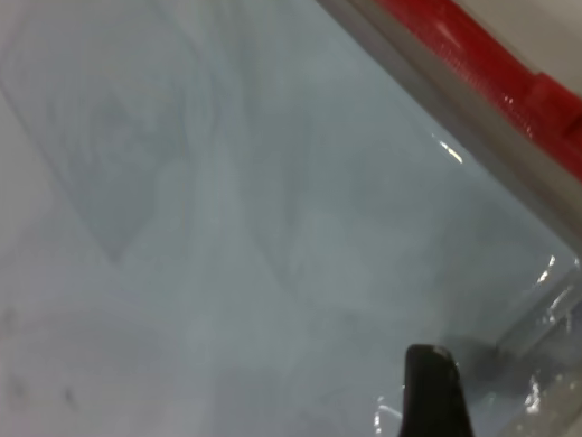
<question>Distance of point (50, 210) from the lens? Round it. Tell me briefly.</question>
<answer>Point (50, 210) appears at a camera distance of 9 in.</answer>
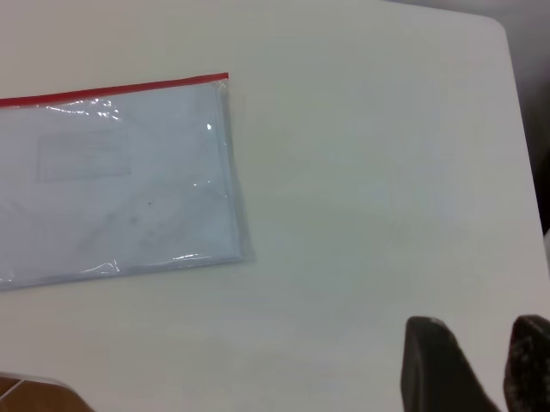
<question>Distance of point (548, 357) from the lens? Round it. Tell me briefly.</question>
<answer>Point (548, 357) appears at a camera distance of 4 in.</answer>
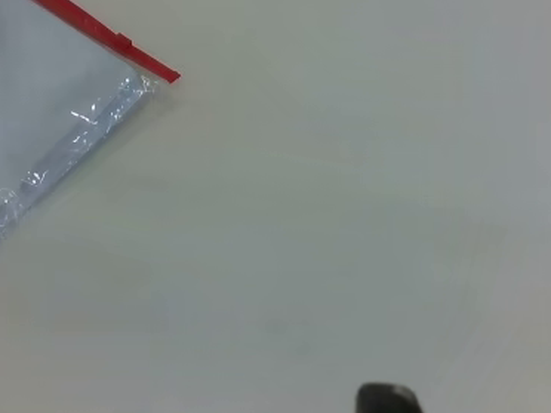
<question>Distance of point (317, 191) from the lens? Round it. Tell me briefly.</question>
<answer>Point (317, 191) appears at a camera distance of 21 in.</answer>
